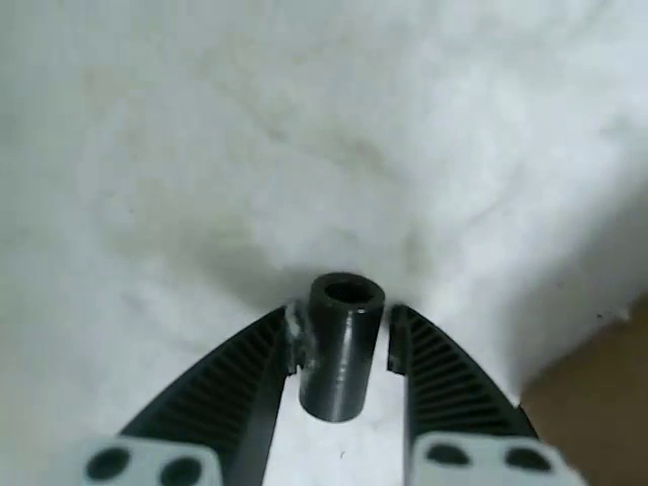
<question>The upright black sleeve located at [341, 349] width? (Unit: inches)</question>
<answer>It's about 0.8 in across.</answer>
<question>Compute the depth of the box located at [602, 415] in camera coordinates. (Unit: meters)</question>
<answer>It's roughly 0.114 m from the lens.</answer>
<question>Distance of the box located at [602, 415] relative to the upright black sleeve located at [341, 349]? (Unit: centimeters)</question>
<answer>About 6.7 cm apart.</answer>
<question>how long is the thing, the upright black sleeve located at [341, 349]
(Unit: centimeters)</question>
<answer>close to 4.0 cm</answer>
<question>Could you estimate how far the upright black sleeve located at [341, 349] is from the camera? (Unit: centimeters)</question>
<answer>Depth: 11.6 cm.</answer>
